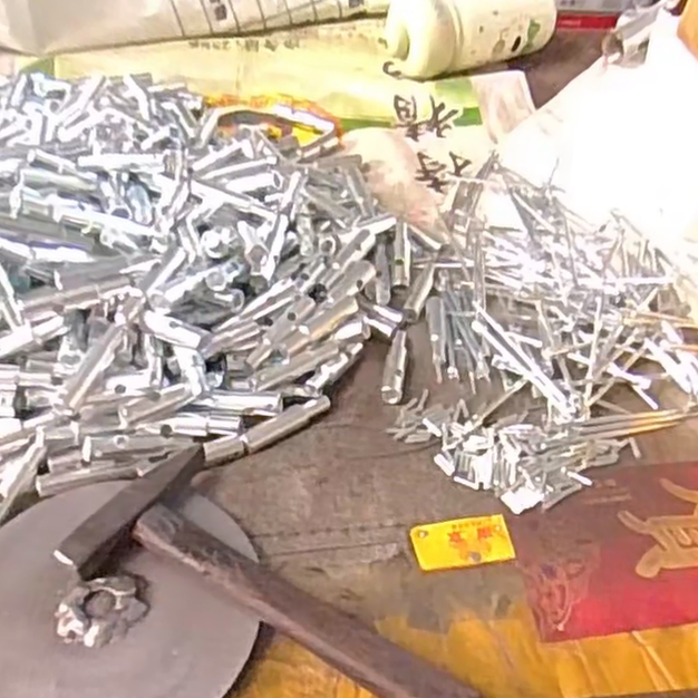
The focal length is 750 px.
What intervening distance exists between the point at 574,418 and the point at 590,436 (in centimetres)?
1.4

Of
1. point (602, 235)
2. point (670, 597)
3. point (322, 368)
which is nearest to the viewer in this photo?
point (670, 597)

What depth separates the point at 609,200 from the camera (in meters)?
0.555

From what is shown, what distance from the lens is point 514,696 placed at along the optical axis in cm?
29.0

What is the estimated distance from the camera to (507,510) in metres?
0.357

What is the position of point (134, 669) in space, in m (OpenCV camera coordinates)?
(-0.085, 0.127, 0.293)

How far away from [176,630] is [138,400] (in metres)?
0.115

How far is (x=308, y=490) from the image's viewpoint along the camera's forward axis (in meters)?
0.364

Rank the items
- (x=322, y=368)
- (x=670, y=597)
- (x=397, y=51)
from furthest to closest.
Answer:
(x=397, y=51) > (x=322, y=368) > (x=670, y=597)

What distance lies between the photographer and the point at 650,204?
55.3 cm

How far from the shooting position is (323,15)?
71.8 centimetres

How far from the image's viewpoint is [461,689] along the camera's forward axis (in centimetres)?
27.4

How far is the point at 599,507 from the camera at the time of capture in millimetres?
357

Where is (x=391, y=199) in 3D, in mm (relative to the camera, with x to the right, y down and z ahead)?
(31, -106, 548)

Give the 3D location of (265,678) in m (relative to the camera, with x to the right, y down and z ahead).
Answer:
(-0.034, 0.134, 0.299)

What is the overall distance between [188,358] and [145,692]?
16.1 cm

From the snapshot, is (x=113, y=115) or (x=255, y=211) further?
(x=113, y=115)

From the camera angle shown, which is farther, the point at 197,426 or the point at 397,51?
the point at 397,51

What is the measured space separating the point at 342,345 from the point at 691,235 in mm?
277

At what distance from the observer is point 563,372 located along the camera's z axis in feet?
1.361

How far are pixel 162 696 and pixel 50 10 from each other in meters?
0.595

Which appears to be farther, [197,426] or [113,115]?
[113,115]

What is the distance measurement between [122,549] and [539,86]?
54.0cm
